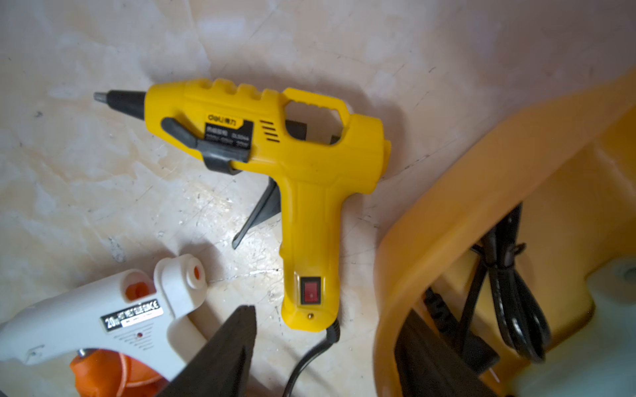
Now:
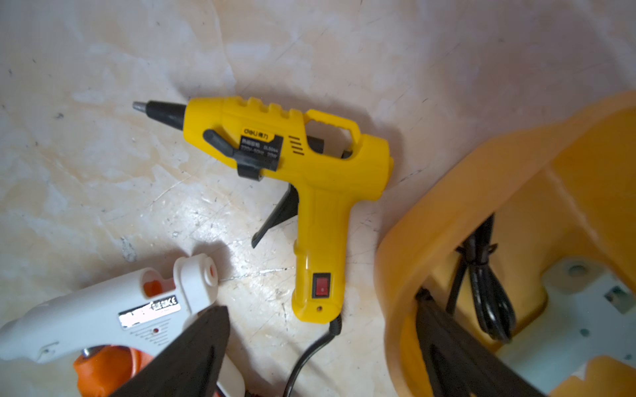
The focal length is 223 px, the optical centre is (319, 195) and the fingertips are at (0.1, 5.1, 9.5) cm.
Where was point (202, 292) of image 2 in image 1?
[184, 296]
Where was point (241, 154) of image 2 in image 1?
[207, 145]
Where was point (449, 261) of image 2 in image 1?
[465, 261]
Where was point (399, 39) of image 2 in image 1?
out of view
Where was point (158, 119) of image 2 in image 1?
[121, 110]
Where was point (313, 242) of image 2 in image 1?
[298, 242]
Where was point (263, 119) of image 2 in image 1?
[229, 102]
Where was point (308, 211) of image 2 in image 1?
[290, 208]
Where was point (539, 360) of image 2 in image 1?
[580, 383]
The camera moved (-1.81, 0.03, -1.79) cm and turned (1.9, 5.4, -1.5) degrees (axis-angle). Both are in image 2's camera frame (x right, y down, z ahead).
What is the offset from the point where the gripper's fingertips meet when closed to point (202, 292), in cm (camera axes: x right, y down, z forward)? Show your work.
Match in image 1: (184, 296)
Lens distortion: small
With the camera's turn undone = (184, 296) rotated by (-1.9, -5.4, 1.5) degrees = (148, 308)
Shift in x = 148 - 202 = -54 px
Pixels from centre = 148 - 319 = -171 px
Depth = (focal length * move right - pixels from centre * move ahead) / shift = (223 * (-1.81) - (-171) * (-1.79)) / (-54) = (-403.63 - 306.09) / (-54) = -709.72 / (-54) = 13.1 cm
Right of the camera ≈ -6.9 cm
Down from the camera ≈ 5.3 cm
Offset = (right, down, depth) - fingertips = (-6.9, 5.3, 13.1) - (0.1, 5.1, 9.5) = (-7.0, 0.2, 3.6) cm
Would the fingertips close on that exact spot? no
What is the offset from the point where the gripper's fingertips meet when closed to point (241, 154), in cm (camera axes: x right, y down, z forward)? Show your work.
Match in image 1: (207, 145)
Lens distortion: small
With the camera's turn undone = (207, 145) rotated by (-1.9, -5.4, 1.5) degrees = (182, 147)
Shift in x = 182 - 241 = -59 px
Pixels from centre = 182 - 319 = -137 px
Depth = (focal length * move right - pixels from centre * move ahead) / shift = (223 * (-1.81) - (-137) * (-1.79)) / (-59) = (-403.63 - 245.23) / (-59) = -648.86 / (-59) = 11.0 cm
Right of the camera = (x - centre x) * depth / focal length = (241 - 319) * 11.0 / 223 = -3.8 cm
Down from the camera = (y - centre y) * depth / focal length = (154 - 195) * 11.0 / 223 = -2.0 cm
Offset = (right, down, depth) - fingertips = (-3.8, -2.0, 11.0) - (0.1, 5.1, 9.5) = (-3.9, -7.1, 1.5) cm
Would the fingertips close on that exact spot? no
